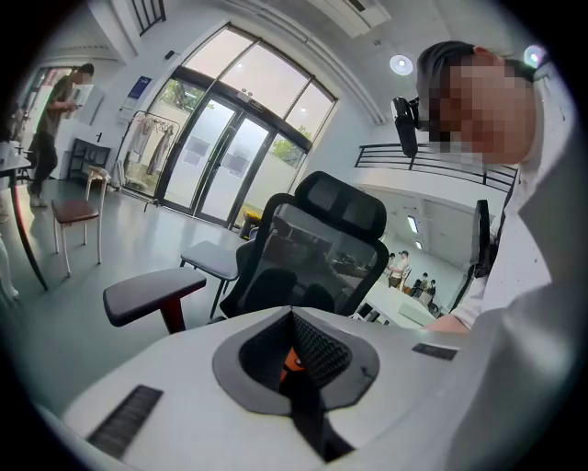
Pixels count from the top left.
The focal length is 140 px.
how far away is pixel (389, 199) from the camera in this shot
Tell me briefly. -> 355.0 centimeters or so.
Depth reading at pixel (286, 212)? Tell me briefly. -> 54.3 centimeters from the camera.
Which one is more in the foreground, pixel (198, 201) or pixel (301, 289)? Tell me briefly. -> pixel (301, 289)
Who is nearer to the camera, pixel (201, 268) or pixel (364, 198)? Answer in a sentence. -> I'd say pixel (364, 198).
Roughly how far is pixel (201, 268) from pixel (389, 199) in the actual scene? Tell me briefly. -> Looks like 454.9 centimeters.
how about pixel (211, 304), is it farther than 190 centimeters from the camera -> Nope
